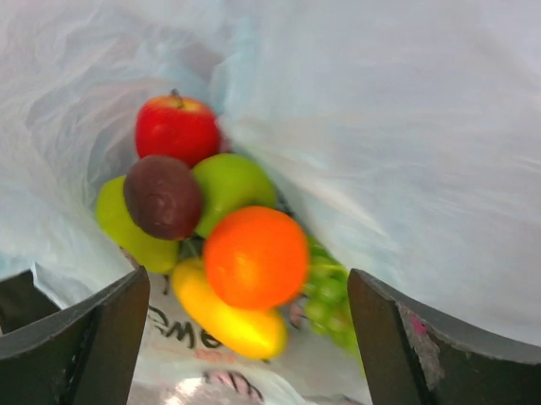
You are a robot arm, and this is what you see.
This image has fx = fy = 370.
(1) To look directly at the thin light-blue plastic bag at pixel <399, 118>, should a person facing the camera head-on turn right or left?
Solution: left
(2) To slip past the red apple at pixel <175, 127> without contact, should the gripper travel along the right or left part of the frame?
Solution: right
